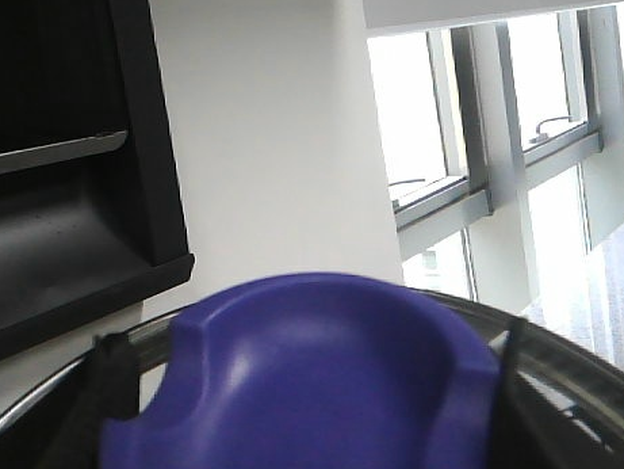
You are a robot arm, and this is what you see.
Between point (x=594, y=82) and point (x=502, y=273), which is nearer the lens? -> point (x=502, y=273)
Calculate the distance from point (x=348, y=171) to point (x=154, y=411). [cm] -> 68.3
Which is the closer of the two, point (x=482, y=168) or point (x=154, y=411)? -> point (x=154, y=411)
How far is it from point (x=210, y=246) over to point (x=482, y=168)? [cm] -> 113.7
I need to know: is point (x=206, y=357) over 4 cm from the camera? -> yes
